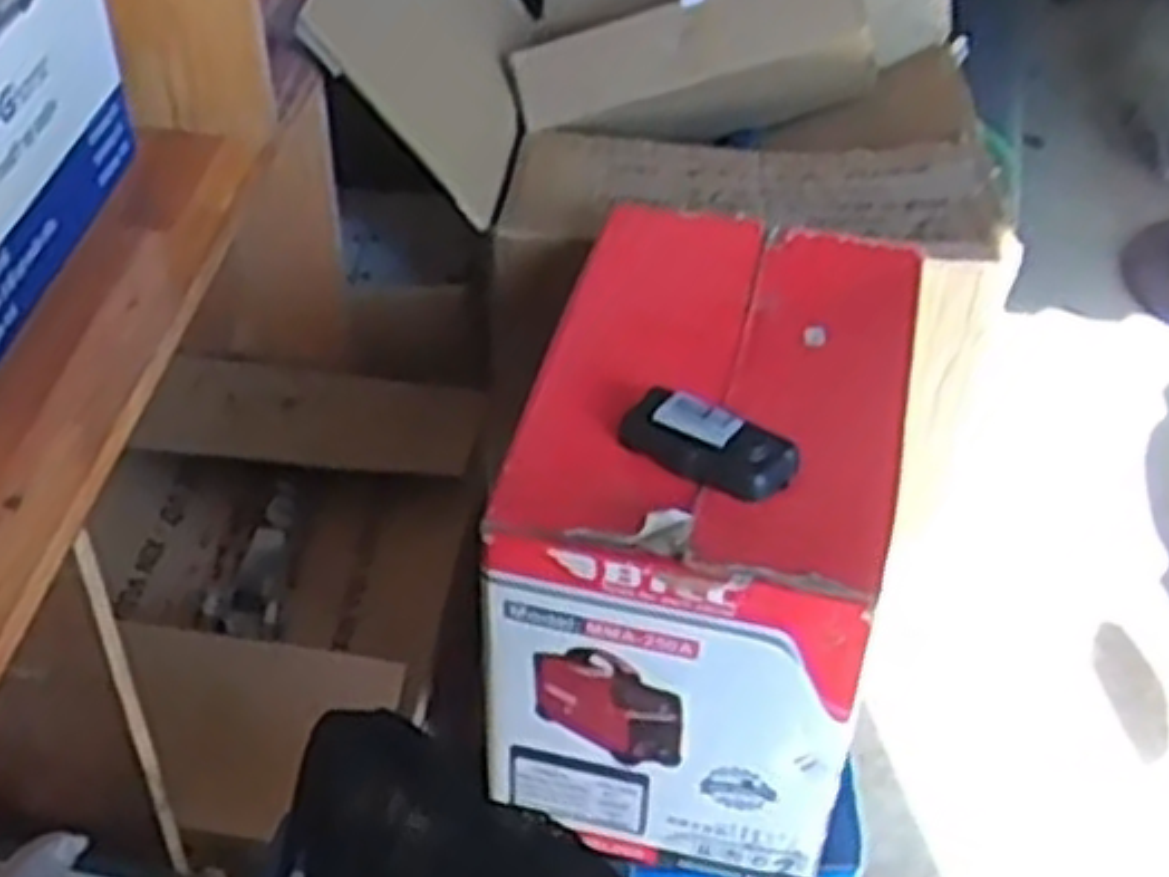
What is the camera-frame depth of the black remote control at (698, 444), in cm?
83.8
